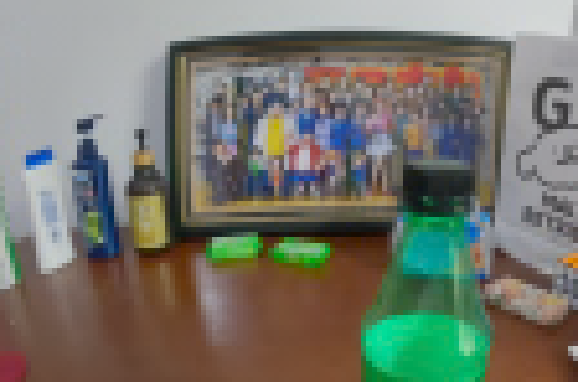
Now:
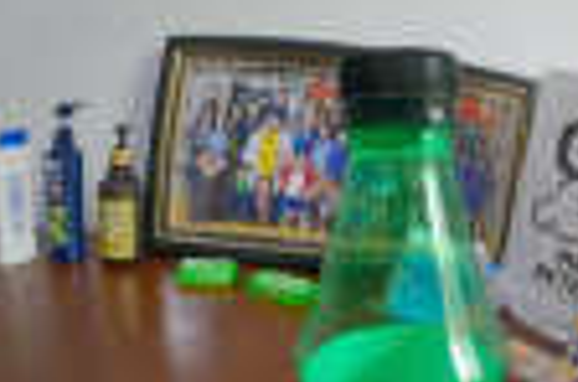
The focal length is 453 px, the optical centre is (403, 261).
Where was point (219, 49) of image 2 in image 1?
[220, 48]
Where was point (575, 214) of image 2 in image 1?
[554, 162]
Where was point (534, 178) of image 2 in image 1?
[515, 131]
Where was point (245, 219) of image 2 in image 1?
[262, 196]
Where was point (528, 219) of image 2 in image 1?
[514, 169]
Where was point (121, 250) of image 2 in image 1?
[153, 239]
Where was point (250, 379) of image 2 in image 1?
[284, 333]
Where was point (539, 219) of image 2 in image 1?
[523, 168]
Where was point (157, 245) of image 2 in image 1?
[185, 230]
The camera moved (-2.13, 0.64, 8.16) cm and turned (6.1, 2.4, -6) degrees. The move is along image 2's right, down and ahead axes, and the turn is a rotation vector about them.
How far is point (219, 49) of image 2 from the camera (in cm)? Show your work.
In image 1: (220, 48)
Lens distortion: too large to triangulate
Estimated depth ~ 60.4 cm
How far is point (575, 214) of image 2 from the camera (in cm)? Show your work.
In image 1: (554, 162)
Lens distortion: too large to triangulate
Estimated depth ~ 55.7 cm
